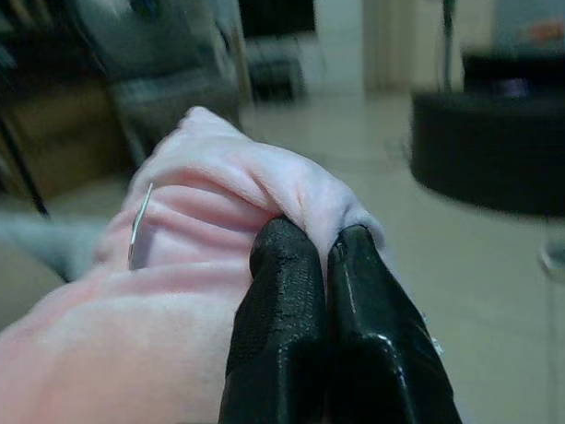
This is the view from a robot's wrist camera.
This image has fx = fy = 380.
Relative to the camera, pixel (170, 325) sits at a depth of 3.7 inches.
The depth of pixel (170, 294) is 4.0 inches.
In the real scene, pixel (535, 301) and pixel (335, 231) are separated by 36.1 inches, point to point.
Pixel (206, 245) lies at roughly 4.3 inches from the camera.
Of pixel (535, 301) and pixel (335, 231), the one sitting further away is pixel (535, 301).
